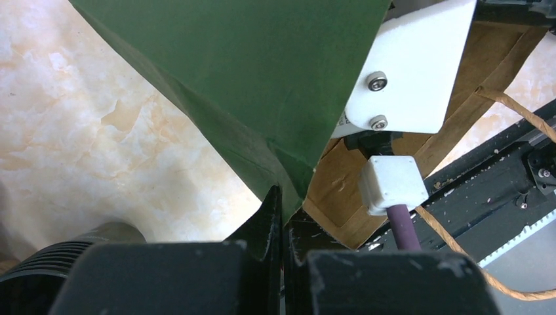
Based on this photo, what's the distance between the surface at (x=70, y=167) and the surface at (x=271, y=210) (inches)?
about 11.3 inches
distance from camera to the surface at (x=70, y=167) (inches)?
about 11.6 inches
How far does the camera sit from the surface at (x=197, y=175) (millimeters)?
about 320 millimeters
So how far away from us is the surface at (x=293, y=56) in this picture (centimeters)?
about 7.7 centimeters
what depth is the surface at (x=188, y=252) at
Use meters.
about 0.033 meters
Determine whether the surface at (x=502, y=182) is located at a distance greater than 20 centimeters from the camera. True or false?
true
